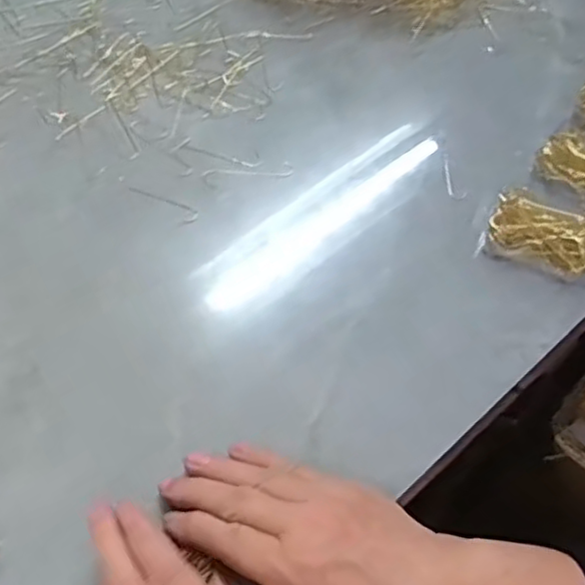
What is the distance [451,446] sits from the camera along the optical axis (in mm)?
415

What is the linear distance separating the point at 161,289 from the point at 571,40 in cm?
41.9

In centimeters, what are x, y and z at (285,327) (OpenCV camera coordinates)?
(-0.5, 2.2, 43.6)

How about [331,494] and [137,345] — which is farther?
[137,345]

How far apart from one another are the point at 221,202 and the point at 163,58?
0.153 meters

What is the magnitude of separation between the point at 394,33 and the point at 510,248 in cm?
23.4

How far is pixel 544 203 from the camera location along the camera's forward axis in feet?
1.611

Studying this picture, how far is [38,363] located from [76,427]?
0.161 ft

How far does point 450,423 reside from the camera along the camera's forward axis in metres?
0.420

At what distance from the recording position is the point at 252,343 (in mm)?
431

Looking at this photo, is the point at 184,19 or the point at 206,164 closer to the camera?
the point at 206,164

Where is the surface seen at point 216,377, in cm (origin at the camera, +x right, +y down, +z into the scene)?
(-4.6, 5.2, 42.0)

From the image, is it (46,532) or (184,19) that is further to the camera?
(184,19)

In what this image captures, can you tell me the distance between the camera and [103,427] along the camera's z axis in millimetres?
403

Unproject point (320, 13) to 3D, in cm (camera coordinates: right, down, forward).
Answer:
(2.5, -23.9, 60.7)

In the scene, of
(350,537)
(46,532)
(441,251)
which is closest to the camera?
(350,537)

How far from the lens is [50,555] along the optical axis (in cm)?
36.9

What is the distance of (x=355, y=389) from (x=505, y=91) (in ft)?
1.000

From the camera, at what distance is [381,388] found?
16.64 inches

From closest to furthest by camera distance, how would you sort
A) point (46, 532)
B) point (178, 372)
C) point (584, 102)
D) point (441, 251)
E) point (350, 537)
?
point (350, 537) < point (46, 532) < point (178, 372) < point (441, 251) < point (584, 102)

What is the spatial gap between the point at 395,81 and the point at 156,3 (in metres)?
0.215

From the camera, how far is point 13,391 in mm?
414

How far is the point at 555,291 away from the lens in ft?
1.515
